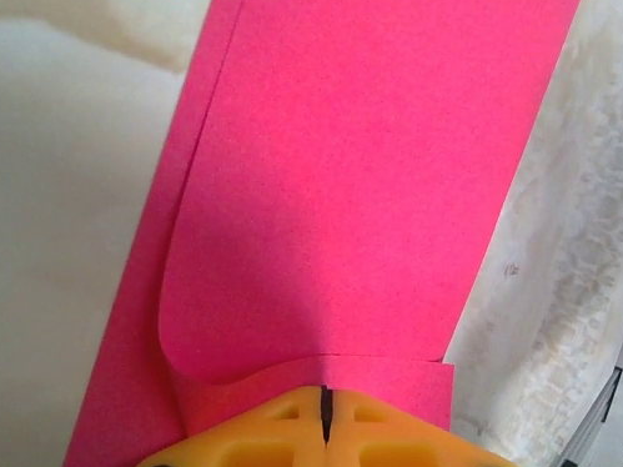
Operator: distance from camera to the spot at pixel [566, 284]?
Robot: 231 millimetres
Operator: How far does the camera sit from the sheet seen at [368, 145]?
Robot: 82 millimetres
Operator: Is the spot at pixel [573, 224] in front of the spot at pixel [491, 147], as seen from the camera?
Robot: no
